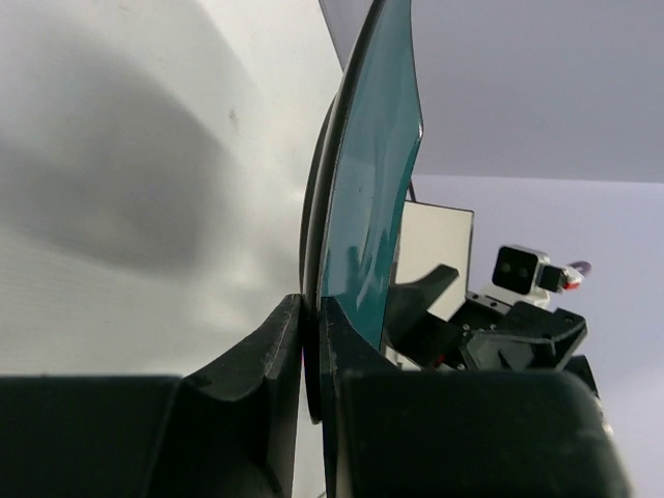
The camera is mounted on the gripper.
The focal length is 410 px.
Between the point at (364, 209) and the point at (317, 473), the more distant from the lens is the point at (317, 473).
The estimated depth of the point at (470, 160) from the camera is 36.8 inches.
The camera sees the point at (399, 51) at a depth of 5.6 inches.
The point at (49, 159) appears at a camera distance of 8.1 inches.
